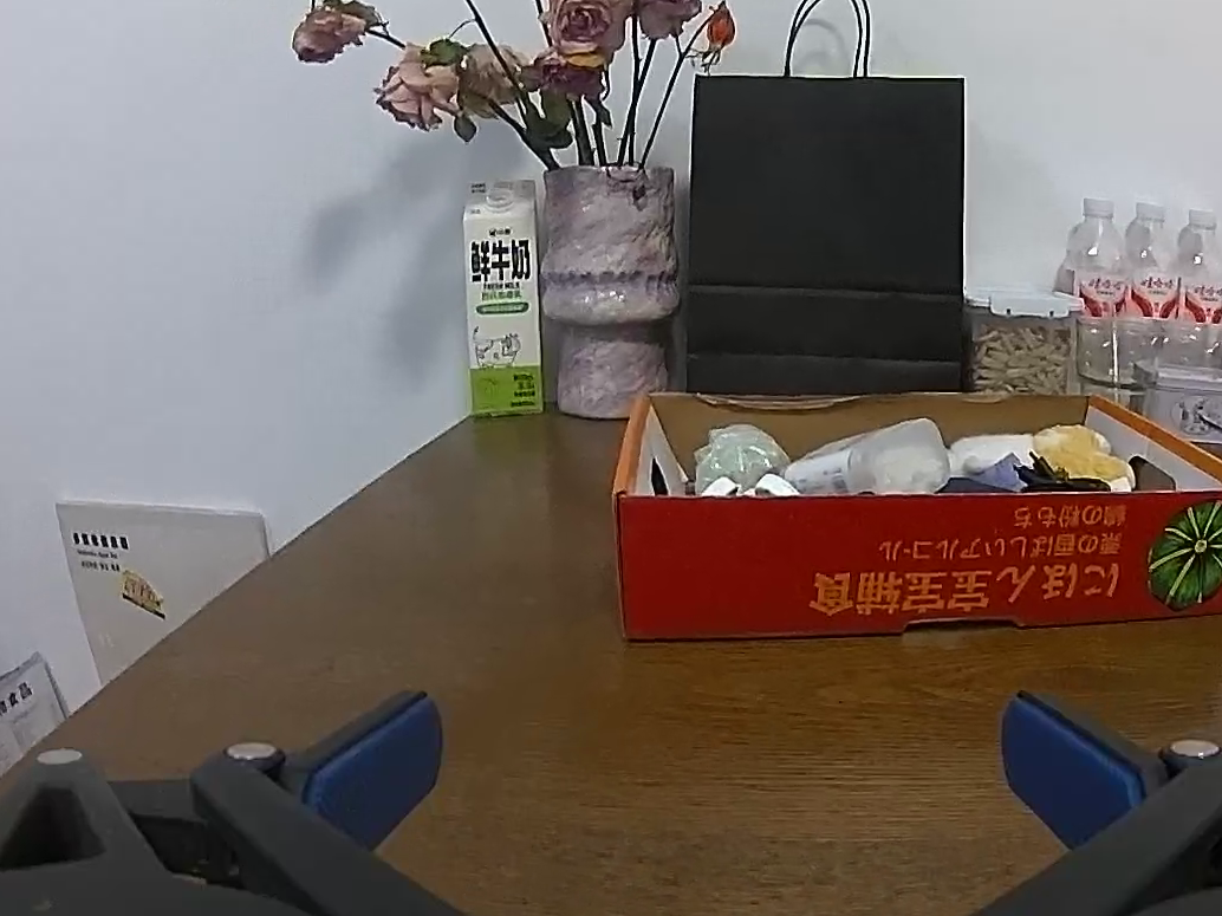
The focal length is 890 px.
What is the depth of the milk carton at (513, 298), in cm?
90.2
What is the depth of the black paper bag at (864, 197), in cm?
82.2
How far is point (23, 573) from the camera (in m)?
1.14
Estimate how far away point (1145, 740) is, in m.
0.32
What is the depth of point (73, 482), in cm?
107.7
